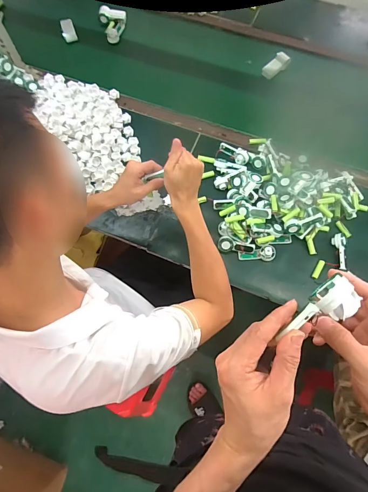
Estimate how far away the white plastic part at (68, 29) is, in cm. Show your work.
Edge pixels: (64, 19), (72, 43)
Actual size ≈ 9.0 cm
Size in pixels = √((72 - 64)² + (43 - 19)²) = 25 px
Focal length ≈ 310 px
Distance from the camera = focal length · actual size / size in pixels = 310 · 9.0 / 25 = 111.6 cm
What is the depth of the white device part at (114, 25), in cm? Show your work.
Edge pixels: (112, 8), (112, 44)
Actual size ≈ 12.9 cm
Size in pixels = 44 - 8 = 36 px
Distance from the camera = focal length · actual size / size in pixels = 310 · 12.9 / 36 = 111.1 cm
